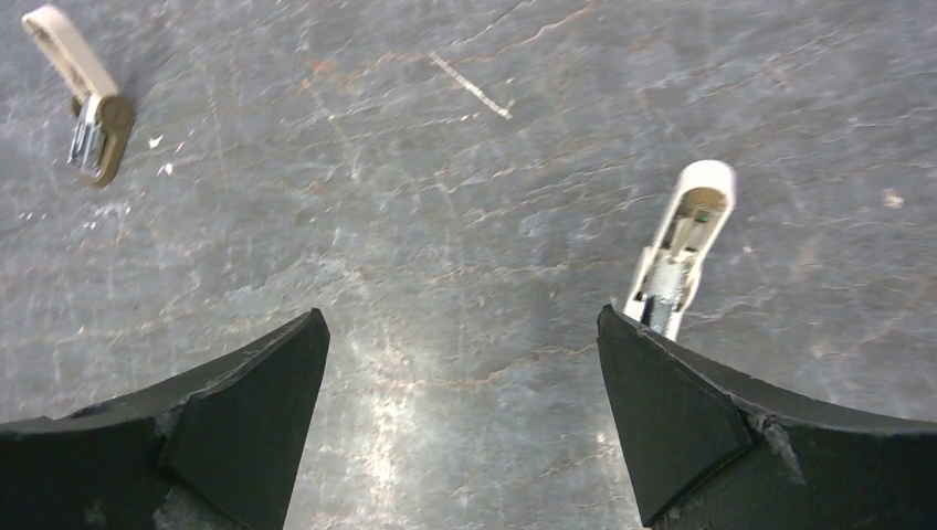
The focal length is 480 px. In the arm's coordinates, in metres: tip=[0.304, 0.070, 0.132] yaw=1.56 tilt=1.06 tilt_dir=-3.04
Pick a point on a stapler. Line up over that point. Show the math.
Stapler: pixel (102, 109)
Spot straight below the gripper: (509, 331)
Error right in the picture ≈ -0.273 m
Error up in the picture ≈ 0.151 m
Picture right, in the arm's axes = (cos(yaw), sin(yaw)) = (cos(1.56), sin(1.56)) = (0.011, 1.000)
Picture up, in the arm's axes = (-sin(yaw), cos(yaw)) = (-1.000, 0.011)
Move = error right · picture right + error up · picture up = -0.273 · (0.011, 1.000) + 0.151 · (-1.000, 0.011) = (-0.154, -0.271) m
New position = tip + move = (0.304, 0.070) + (-0.154, -0.271) = (0.150, -0.201) m
Length of the move = √((-0.154)² + (-0.271)²) = 0.312 m
Lined up to begin with (within 0.02 m)? 0.312 ≥ 0.02, so no
